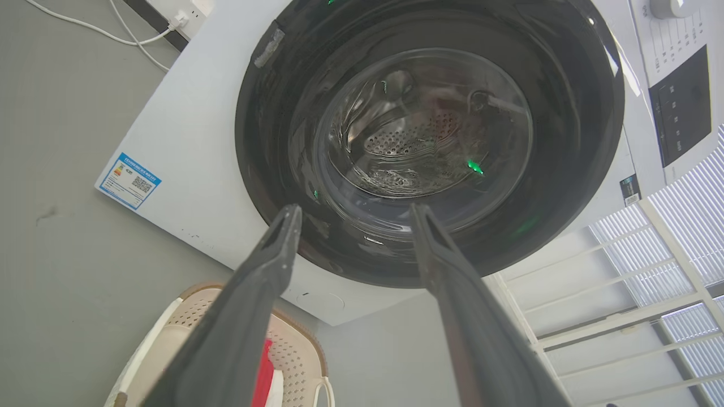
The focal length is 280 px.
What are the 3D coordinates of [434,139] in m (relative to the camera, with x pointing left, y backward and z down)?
(-0.116, -0.431, -0.086)

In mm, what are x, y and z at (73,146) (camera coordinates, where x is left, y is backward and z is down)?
(535, -495, -92)

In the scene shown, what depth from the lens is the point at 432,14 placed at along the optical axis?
0.929ft

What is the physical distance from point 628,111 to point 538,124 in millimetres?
153

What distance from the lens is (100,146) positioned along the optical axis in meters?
0.53

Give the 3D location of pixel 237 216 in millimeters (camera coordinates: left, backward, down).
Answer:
(216, -491, 37)

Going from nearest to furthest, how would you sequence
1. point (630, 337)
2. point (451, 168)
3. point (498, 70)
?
point (498, 70) → point (451, 168) → point (630, 337)

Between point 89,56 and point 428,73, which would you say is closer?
point 428,73

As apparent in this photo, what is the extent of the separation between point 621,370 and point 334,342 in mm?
3027

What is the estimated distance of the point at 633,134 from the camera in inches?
15.64

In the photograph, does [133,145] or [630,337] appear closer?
[133,145]

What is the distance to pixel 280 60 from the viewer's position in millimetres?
301

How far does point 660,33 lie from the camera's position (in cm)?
31.8

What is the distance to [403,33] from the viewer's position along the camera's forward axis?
0.30 meters

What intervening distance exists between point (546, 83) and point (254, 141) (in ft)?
1.20

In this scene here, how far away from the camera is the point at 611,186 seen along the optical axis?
1.482 feet

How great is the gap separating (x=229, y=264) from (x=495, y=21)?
60.8 cm

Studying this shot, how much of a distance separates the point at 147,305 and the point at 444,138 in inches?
22.35

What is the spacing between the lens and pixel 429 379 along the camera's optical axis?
3.216 feet

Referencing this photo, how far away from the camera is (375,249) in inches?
19.62

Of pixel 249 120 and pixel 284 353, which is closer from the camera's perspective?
pixel 249 120

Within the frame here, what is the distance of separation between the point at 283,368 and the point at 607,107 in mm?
661

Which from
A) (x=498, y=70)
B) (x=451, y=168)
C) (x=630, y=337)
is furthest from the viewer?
(x=630, y=337)
